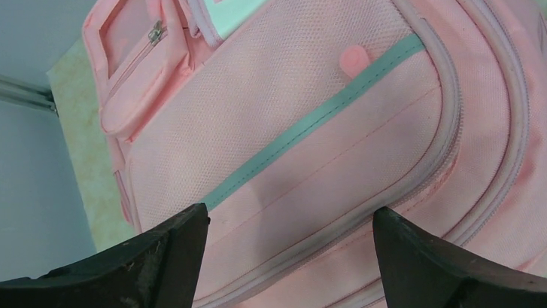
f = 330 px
**On which side, left or right, of the fingers is the metal zipper slider @ (x=156, y=31)? Return JSON.**
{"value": "left"}

**Estimate how much forward motion is left before the fingertips draw level with the metal zipper slider @ (x=156, y=31). Use cm. Return JSON.**
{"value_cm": 14.7}

